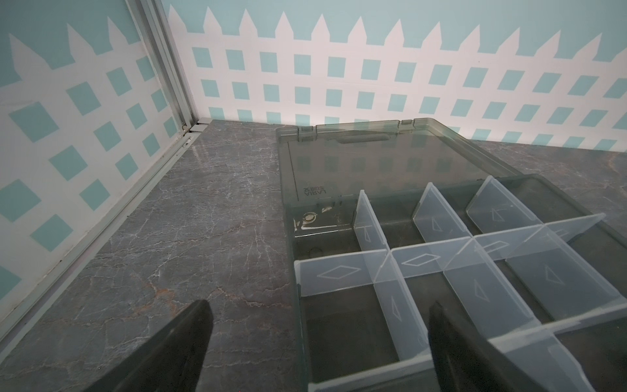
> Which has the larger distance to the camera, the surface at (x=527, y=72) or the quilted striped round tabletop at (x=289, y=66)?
I don't see the quilted striped round tabletop anywhere in the frame.
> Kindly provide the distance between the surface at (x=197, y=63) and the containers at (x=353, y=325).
approximately 46 cm
